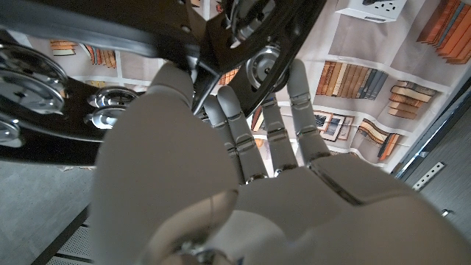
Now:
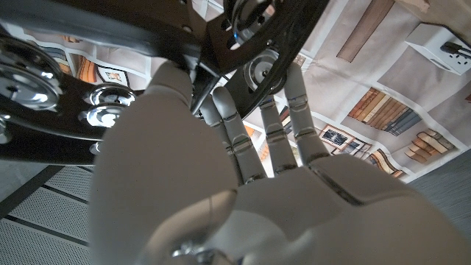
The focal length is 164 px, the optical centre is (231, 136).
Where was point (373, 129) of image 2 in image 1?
[346, 99]
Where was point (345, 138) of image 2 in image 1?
[324, 117]
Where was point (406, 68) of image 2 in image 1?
[349, 33]
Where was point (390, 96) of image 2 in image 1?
[347, 63]
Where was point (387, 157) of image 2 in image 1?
[375, 124]
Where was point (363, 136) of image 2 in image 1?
[340, 109]
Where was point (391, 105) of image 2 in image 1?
[352, 71]
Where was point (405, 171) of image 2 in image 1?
[401, 133]
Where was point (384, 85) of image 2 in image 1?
[337, 55]
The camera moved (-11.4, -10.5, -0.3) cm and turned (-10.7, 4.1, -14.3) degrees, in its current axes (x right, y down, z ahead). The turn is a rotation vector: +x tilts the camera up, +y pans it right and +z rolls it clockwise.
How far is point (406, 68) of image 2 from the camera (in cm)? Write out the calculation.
Same point in image 1: (349, 33)
Lens distortion: small, but non-square pixels can throw off triangulation
Depth ≈ 48.4 cm
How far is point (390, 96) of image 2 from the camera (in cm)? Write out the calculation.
Same point in image 1: (347, 63)
Lens distortion: small, but non-square pixels can throw off triangulation
Depth ≈ 52.9 cm
